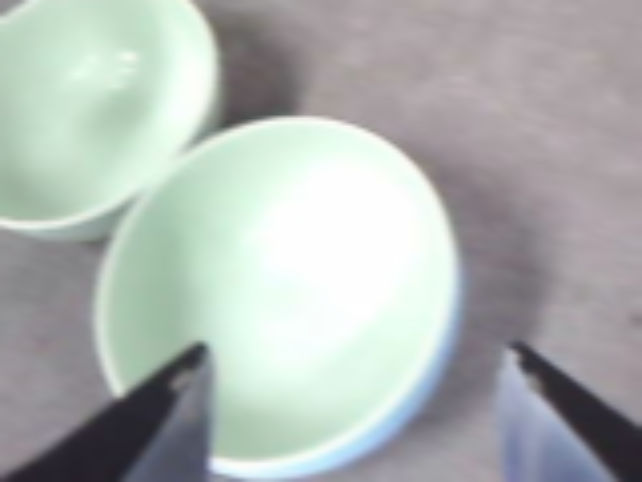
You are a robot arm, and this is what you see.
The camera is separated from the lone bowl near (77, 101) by 0.500 m.
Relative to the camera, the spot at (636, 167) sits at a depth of 0.406 m.
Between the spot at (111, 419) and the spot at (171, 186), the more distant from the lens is the spot at (171, 186).
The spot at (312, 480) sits 0.391 m from the camera.
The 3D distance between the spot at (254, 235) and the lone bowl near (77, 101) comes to 0.145 m.
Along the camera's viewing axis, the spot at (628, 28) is 0.436 m out.
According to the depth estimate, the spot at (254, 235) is 0.418 m from the camera.
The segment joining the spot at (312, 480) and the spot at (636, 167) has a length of 0.188 m.
